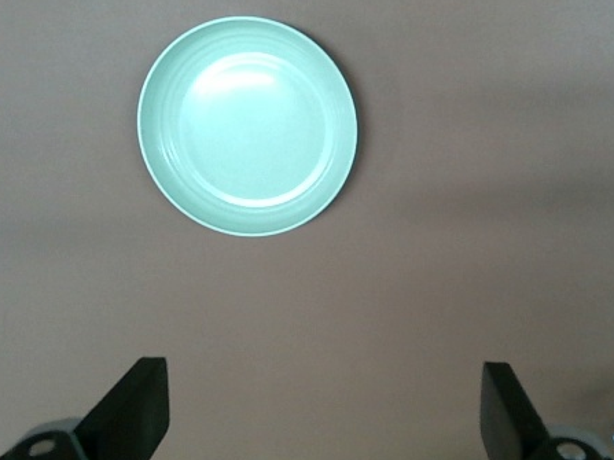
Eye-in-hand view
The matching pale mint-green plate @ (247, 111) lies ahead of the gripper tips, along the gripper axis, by 34.2 cm.
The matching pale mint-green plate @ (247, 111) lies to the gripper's left.
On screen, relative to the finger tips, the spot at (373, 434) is lower.
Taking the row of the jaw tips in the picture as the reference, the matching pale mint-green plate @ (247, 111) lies above it.
